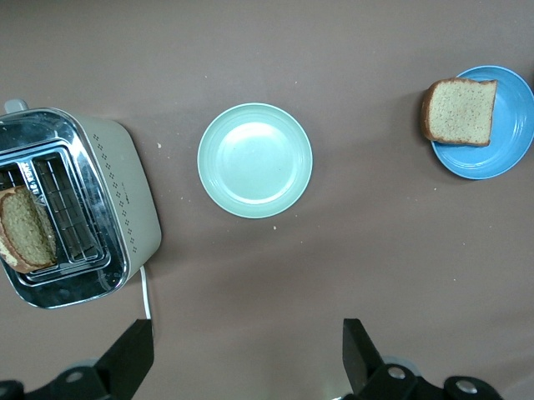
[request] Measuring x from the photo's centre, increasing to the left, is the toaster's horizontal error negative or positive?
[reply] positive
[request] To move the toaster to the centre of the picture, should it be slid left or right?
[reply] right
